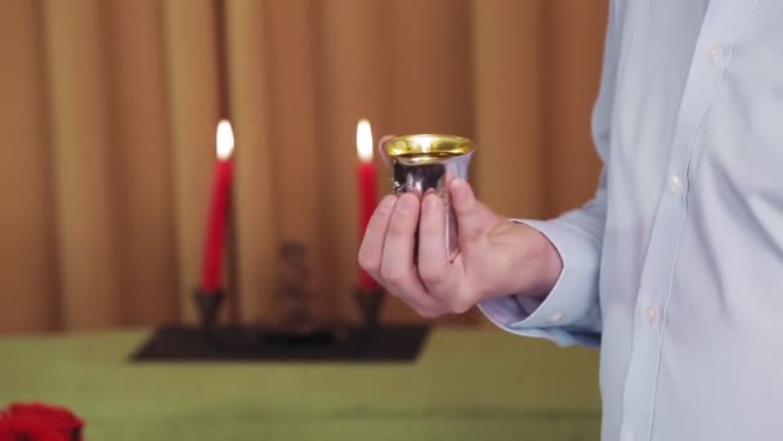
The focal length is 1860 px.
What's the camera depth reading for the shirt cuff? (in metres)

In this image, the depth of the shirt cuff is roughly 1.59 metres.

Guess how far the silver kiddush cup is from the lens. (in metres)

By my estimate, the silver kiddush cup is 1.34 metres from the camera.

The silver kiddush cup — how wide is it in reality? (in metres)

Width-wise, the silver kiddush cup comes in at 0.07 metres.

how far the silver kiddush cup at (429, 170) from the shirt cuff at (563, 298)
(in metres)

The shirt cuff at (563, 298) lies at a distance from the silver kiddush cup at (429, 170) of about 0.29 metres.

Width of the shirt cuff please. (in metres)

The physical width of the shirt cuff comes out to 0.11 metres.

